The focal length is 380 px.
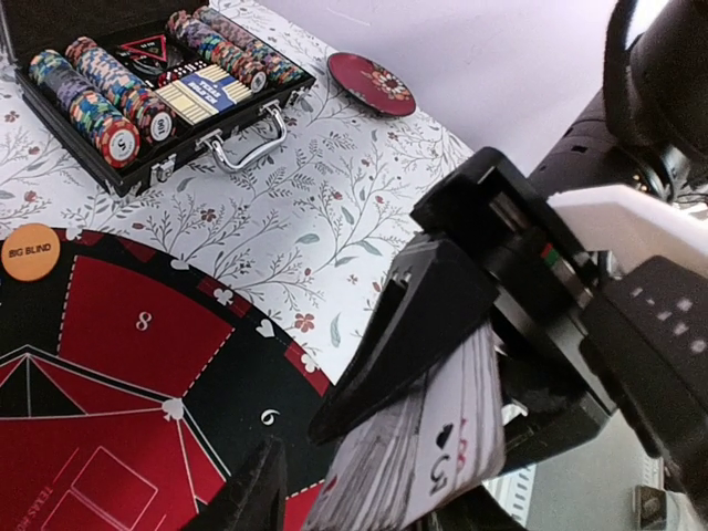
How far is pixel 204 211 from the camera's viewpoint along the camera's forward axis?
30.7 centimetres

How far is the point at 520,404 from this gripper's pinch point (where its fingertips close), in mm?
63

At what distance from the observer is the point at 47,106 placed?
23.7 centimetres

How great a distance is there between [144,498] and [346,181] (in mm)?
357

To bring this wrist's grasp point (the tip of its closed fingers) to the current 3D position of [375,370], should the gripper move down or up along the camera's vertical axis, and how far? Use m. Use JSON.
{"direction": "up", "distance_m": 0.021}

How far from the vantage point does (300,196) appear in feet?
1.22

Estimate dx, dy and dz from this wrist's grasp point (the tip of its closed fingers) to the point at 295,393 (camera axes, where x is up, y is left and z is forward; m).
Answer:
(-0.046, 0.041, 0.171)

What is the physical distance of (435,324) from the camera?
9.7cm

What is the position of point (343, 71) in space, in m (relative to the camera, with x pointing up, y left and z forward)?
(0.296, 0.011, 0.540)

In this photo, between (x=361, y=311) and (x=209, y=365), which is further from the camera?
(x=361, y=311)

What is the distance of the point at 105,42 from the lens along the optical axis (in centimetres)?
31.1

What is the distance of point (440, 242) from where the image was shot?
9.6cm

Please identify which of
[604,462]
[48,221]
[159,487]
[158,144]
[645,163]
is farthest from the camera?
[604,462]

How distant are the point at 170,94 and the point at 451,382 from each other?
36.6cm

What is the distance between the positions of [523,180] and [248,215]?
0.895 feet

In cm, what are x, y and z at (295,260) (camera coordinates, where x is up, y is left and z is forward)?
(0.0, 4.8, 32.9)

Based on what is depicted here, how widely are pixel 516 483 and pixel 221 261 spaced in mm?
353

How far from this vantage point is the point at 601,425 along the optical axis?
0.304 feet

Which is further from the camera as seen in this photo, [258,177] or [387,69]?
[387,69]

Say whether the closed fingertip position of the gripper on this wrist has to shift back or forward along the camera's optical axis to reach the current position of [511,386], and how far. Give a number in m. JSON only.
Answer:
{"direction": "forward", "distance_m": 0.031}

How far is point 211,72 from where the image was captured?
1.183ft

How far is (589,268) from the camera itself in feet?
0.31

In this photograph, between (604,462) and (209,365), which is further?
(604,462)

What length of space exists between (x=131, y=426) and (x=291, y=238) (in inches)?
8.21

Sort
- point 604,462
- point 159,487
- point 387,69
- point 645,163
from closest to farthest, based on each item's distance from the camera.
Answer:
point 645,163 < point 159,487 < point 604,462 < point 387,69

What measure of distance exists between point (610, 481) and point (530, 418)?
493 mm

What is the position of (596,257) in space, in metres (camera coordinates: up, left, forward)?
(0.001, -0.073, 0.096)
